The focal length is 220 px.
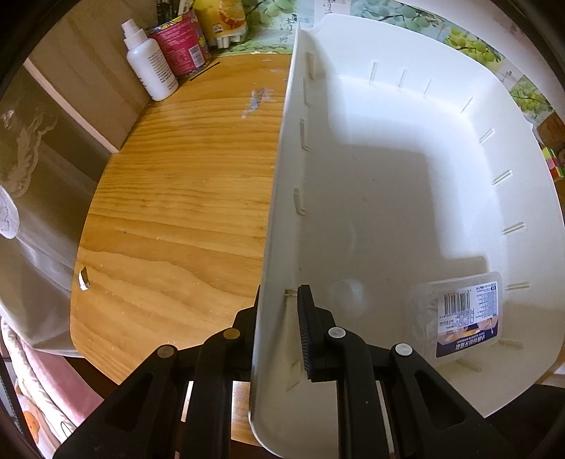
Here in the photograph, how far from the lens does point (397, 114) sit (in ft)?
0.615

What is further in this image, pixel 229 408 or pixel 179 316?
pixel 179 316

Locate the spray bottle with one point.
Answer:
(150, 64)

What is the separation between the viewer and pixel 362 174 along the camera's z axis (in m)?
0.169

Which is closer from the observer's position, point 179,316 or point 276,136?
point 179,316

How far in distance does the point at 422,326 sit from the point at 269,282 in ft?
0.436

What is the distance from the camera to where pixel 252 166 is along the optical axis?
198 millimetres

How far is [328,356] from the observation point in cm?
7.1

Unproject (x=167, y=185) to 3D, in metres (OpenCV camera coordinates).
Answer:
(-0.120, -0.051, 0.203)

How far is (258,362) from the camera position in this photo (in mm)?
69

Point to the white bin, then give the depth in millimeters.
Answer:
(353, 212), 161 millimeters

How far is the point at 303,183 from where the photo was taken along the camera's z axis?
169 millimetres

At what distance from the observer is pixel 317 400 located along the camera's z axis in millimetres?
123

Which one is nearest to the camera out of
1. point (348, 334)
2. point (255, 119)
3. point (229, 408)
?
point (229, 408)

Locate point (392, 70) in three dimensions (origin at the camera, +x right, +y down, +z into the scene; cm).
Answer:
(13.2, -19.5, 18.0)

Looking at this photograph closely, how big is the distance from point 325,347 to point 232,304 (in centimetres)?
10.9

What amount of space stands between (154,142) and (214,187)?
125 millimetres

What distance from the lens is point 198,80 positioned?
9.79 inches

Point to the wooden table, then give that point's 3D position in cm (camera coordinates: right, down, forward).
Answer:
[176,212], at (-10.1, -2.1, 19.3)

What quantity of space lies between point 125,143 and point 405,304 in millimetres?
379
